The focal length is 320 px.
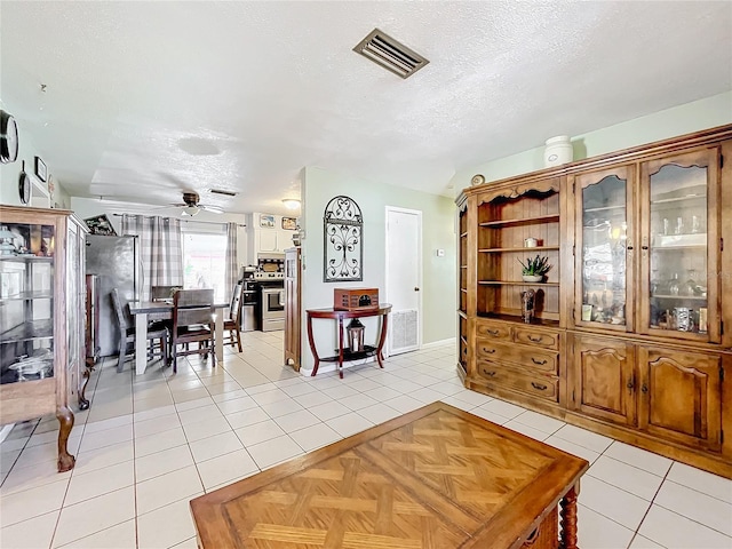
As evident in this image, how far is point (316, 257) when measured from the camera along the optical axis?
13.5 feet

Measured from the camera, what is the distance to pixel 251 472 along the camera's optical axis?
207cm

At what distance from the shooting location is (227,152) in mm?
3525

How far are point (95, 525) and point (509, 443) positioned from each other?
2113mm

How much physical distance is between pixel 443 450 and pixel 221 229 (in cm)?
689

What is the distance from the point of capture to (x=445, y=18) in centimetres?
165

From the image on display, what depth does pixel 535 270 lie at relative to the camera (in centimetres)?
329

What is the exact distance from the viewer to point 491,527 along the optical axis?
1.00 metres

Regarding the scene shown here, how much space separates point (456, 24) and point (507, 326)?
2.52m

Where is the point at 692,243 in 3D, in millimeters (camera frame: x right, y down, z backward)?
(2294, -221, -2273)

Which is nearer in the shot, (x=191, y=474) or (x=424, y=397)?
(x=191, y=474)

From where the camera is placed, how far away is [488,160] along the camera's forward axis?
3.85 meters

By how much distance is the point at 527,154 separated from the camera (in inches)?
139

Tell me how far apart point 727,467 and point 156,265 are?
774cm

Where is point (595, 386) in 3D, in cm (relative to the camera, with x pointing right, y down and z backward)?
(185, 90, -262)

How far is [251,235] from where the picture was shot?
23.8ft

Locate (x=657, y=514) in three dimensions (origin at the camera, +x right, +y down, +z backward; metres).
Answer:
(1.55, 1.28, -1.72)

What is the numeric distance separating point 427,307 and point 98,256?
501 centimetres

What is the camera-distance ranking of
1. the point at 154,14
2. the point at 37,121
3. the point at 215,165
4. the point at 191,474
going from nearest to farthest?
the point at 154,14
the point at 191,474
the point at 37,121
the point at 215,165

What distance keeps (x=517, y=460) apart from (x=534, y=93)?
2.41m

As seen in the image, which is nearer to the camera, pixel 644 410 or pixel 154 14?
pixel 154 14

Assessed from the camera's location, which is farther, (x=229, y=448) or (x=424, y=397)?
(x=424, y=397)

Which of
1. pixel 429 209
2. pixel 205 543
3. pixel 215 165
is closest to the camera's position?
pixel 205 543
